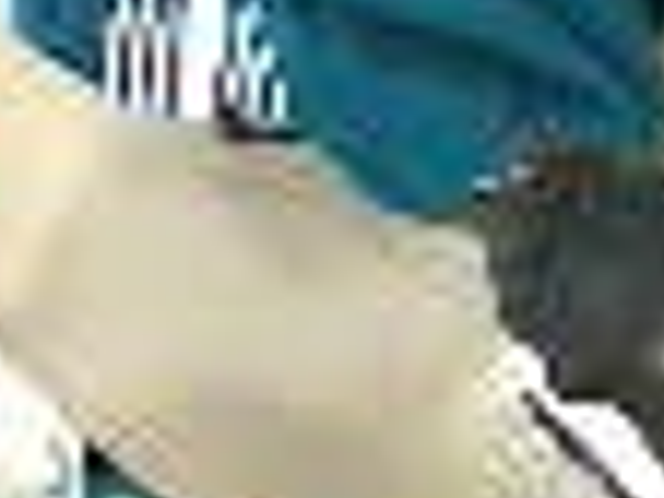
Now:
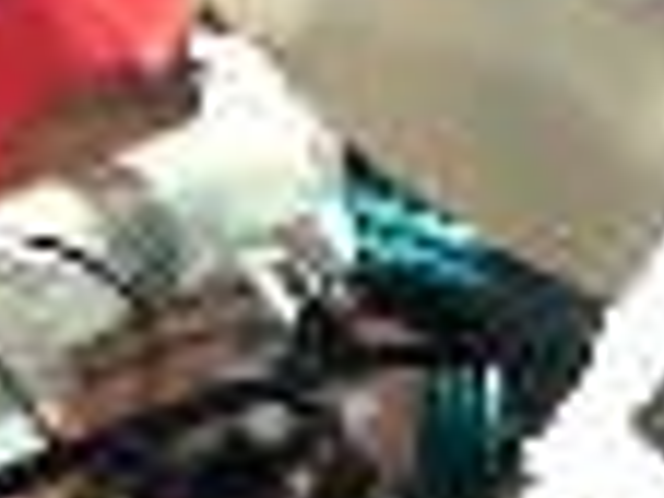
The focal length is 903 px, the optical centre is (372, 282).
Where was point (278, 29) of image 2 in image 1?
[1, 296]
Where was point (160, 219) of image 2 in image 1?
out of view
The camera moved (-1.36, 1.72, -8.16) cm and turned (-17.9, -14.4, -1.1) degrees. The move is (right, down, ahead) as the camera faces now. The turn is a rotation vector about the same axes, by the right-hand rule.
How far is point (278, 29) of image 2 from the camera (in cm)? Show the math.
In image 1: (1, 296)
Lens distortion: too large to triangulate
Estimated depth ≈ 48.4 cm
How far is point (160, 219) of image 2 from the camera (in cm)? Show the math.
In image 1: out of view, so can't triangulate
Estimated depth ≈ 55.4 cm
